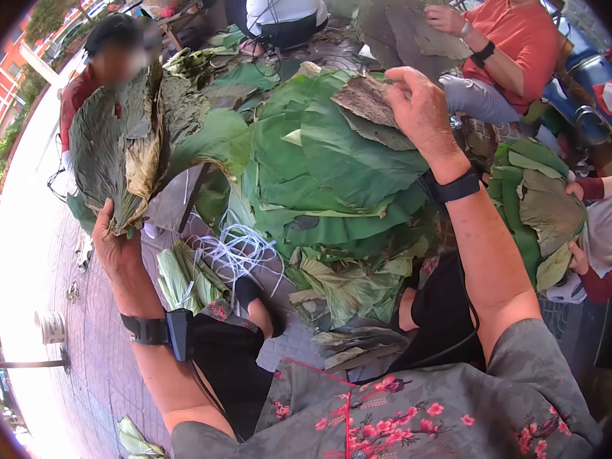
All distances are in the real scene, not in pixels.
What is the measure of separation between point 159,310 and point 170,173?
0.184 metres

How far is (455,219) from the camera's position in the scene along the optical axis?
10.17 inches

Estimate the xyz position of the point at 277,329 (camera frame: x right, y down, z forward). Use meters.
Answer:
(-0.103, 0.357, 0.787)

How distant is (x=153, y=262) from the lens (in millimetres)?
894

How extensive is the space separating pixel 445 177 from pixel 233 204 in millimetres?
732

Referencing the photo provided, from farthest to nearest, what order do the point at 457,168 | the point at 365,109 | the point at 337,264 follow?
the point at 337,264 > the point at 365,109 > the point at 457,168

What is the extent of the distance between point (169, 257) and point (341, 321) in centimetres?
64.7

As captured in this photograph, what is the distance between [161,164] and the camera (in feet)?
0.810

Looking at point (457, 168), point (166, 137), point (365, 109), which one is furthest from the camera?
point (365, 109)

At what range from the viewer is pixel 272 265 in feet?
2.688

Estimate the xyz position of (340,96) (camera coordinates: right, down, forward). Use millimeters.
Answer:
(77, -301, 468)

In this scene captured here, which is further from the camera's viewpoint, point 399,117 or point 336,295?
point 336,295

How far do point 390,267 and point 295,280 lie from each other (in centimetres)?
32.5

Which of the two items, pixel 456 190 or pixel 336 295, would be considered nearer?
pixel 456 190

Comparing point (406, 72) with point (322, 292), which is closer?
point (406, 72)

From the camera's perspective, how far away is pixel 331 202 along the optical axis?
17.86 inches

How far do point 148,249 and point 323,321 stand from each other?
2.731 ft

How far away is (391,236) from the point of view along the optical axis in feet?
2.111

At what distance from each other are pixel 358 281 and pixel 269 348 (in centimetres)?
40.3

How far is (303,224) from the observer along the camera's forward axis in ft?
1.590

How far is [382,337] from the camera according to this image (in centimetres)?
71.0

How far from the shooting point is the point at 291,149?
472 millimetres

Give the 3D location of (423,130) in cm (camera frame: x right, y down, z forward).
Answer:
(13.5, -11.4, 23.0)
